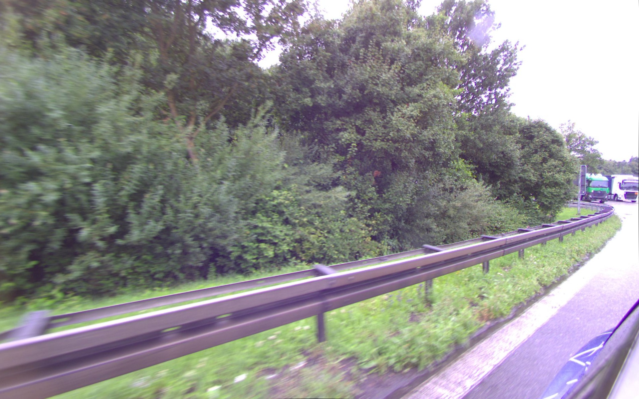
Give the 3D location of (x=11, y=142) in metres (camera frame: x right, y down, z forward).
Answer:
(-4.19, -0.70, 4.56)

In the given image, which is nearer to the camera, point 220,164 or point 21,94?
point 21,94

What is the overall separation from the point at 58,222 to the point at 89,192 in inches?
24.7

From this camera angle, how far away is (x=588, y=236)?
407 inches

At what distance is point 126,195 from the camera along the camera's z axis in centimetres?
581

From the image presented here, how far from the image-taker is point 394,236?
12.5 metres

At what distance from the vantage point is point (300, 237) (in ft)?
28.4

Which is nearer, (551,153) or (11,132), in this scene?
(11,132)

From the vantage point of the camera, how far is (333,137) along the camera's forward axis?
419 inches

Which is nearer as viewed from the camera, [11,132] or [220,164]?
[11,132]

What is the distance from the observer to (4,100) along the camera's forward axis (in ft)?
14.2

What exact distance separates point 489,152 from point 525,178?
221 inches

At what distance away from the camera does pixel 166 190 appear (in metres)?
6.38

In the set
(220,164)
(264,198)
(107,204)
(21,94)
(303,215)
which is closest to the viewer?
(21,94)

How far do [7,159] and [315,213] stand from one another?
20.2ft

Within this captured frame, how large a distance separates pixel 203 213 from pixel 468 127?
13.5 meters

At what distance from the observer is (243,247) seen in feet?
25.2

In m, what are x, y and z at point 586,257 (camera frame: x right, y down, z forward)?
(6.47, 1.41, 7.89)

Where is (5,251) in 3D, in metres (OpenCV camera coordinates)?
(-4.45, 0.77, 4.75)

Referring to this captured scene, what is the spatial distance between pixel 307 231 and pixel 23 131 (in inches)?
226

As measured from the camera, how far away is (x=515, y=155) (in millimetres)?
19993

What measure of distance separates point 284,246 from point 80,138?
4586 mm

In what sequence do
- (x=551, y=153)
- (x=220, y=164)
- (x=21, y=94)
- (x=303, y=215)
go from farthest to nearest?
(x=551, y=153) → (x=303, y=215) → (x=220, y=164) → (x=21, y=94)
